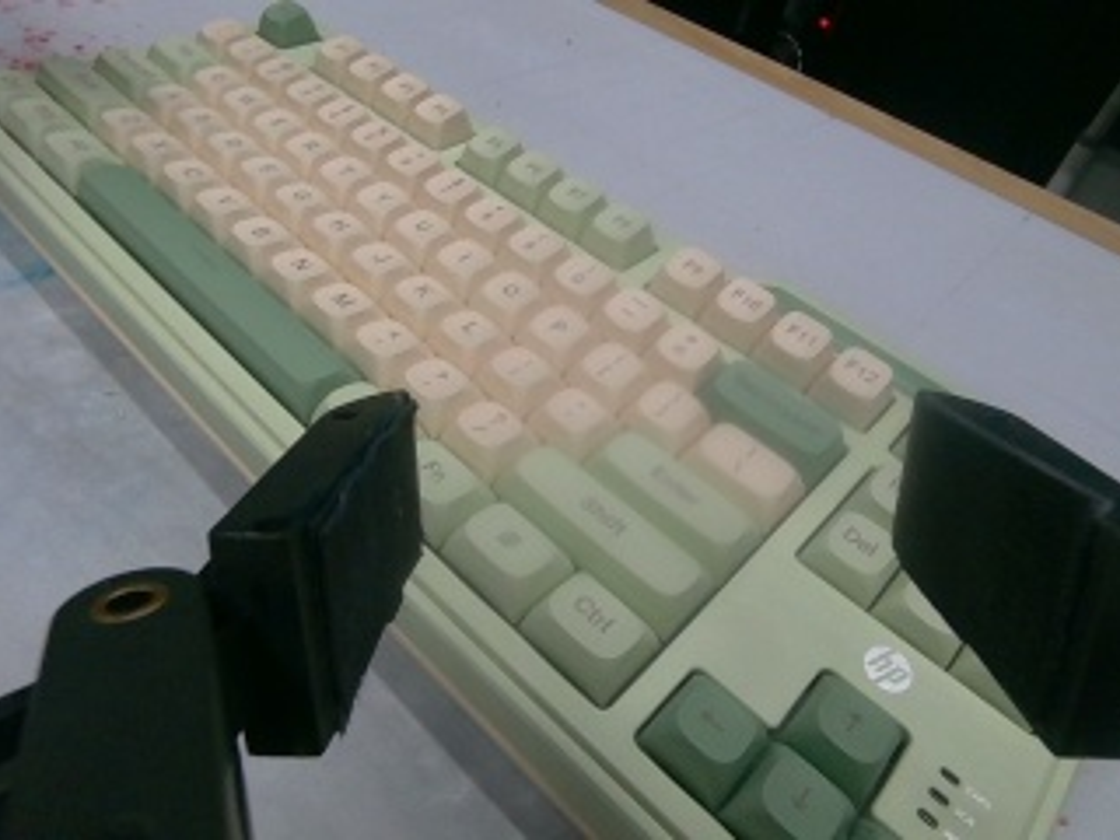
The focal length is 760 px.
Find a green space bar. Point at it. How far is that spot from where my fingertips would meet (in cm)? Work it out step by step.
Where the fingertips would meet: at (656, 464), depth ≈ 11.2 cm
Green space bar: at (236, 306), depth ≈ 19.1 cm
Ahead = object depth − fingertip depth = 19.1 − 11.2 = 7.9 cm
Right of the fingertips ≈ -10.0 cm
Down from the fingertips ≈ -3.5 cm
Total distance = √(ahead² + right² + down²) = √(7.9² + (-10.0)² + (-3.5)²) = 13.2 cm
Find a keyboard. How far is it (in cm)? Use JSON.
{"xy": [323, 239], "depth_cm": 21.6}
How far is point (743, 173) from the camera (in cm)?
36.1
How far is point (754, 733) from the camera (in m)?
0.136
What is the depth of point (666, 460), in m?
0.177
